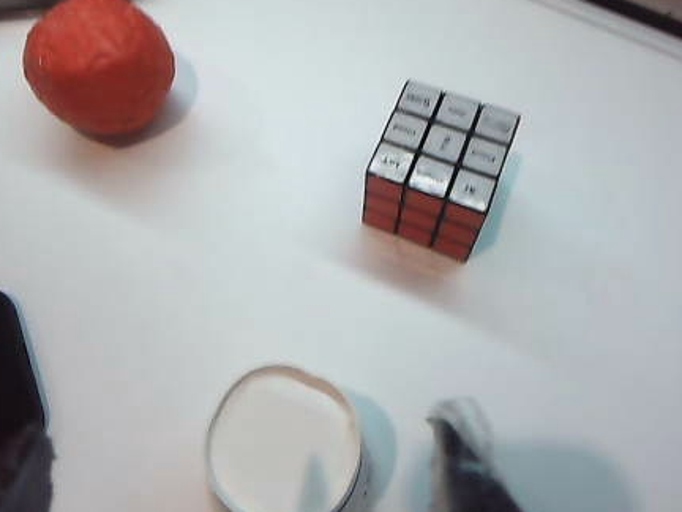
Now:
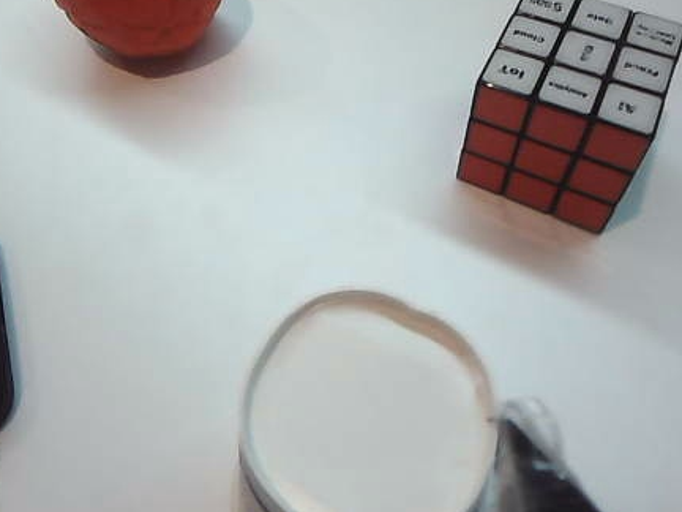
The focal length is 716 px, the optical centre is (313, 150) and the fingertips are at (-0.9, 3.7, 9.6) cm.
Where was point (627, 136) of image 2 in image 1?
[469, 211]
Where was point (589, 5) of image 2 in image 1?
[449, 100]
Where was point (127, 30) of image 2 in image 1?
[96, 121]
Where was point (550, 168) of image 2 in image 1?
[424, 224]
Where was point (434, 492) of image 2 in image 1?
[322, 490]
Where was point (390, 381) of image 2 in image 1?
[296, 423]
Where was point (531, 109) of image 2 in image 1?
[404, 192]
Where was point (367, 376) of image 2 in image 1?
[282, 422]
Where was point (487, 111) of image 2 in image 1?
[375, 189]
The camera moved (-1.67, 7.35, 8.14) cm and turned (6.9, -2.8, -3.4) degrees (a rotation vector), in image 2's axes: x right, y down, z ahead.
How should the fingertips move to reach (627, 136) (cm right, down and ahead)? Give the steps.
Match in image 1: (469, 211)
Lens distortion: small
Corrected for the turn = (469, 211) rotated by (-6.9, 2.8, 3.4) degrees = (503, 311)
Shift in y = 311 - 136 = 175 px
Pixels from centre = 311 - 150 = 161 px
Depth = (focal length * move down - pixels from centre * move ahead) / shift = (716 * 7.35 - 161 * 8.14) / 175 = (5262.6 - 1310.54) / 175 = 3952.06 / 175 = 22.6 cm
Right of the camera = (x - centre x) * depth / focal length = (627 - 313) * 22.6 / 716 = 9.9 cm
Down from the camera = (y - centre y) * depth / focal length = (136 - 150) * 22.6 / 716 = -0.4 cm
Offset = (right, down, depth) - fingertips = (9.9, -0.4, 22.6) - (-0.9, 3.7, 9.6) = (10.8, -4.1, 13.0) cm
Between the fingers? no
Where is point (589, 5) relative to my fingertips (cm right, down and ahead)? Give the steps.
Match in image 1: (449, 100)
Lens distortion: small
Corrected for the turn = (449, 100) rotated by (-6.9, 2.8, 3.4) degrees = (486, 196)
Shift in y = 196 - 5 = 191 px
Pixels from centre = 196 - 150 = 46 px
Depth = (focal length * move down - pixels from centre * move ahead) / shift = (716 * 7.35 - 46 * 8.14) / 191 = (5262.6 - 374.44) / 191 = 4888.16 / 191 = 25.6 cm
Right of the camera = (x - centre x) * depth / focal length = (589 - 313) * 25.6 / 716 = 9.9 cm
Down from the camera = (y - centre y) * depth / focal length = (5 - 150) * 25.6 / 716 = -5.2 cm
Offset = (right, down, depth) - fingertips = (9.9, -5.2, 25.6) - (-0.9, 3.7, 9.6) = (10.8, -8.9, 16.0) cm
Between the fingers? no
